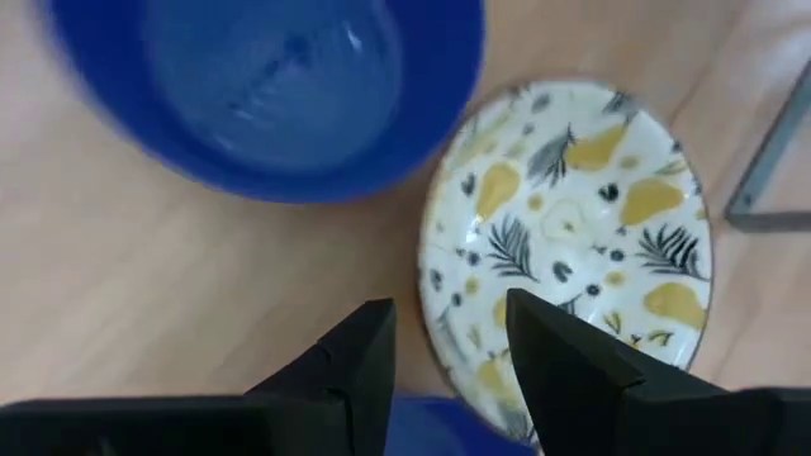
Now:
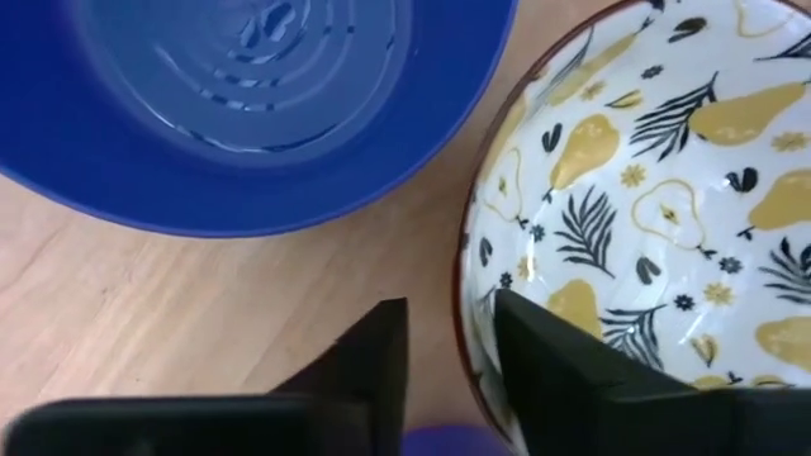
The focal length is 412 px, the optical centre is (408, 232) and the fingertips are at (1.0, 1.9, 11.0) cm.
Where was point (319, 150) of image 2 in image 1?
[305, 168]
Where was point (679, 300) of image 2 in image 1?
[589, 289]
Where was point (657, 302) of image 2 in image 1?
[574, 293]
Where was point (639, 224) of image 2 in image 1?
[547, 237]
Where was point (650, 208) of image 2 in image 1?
[553, 223]
